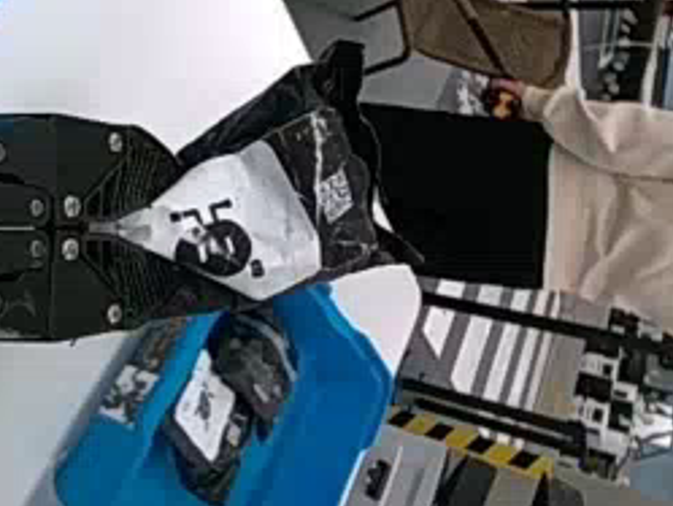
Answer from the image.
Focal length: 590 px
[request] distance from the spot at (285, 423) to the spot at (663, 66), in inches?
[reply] 58.6 inches
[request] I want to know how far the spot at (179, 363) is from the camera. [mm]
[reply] 369 millimeters
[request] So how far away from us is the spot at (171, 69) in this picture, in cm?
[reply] 40.5 centimeters
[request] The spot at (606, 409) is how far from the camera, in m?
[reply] 7.734 meters
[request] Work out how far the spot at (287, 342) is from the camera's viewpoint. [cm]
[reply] 52.8 centimeters
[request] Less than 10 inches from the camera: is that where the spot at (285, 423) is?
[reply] Nope
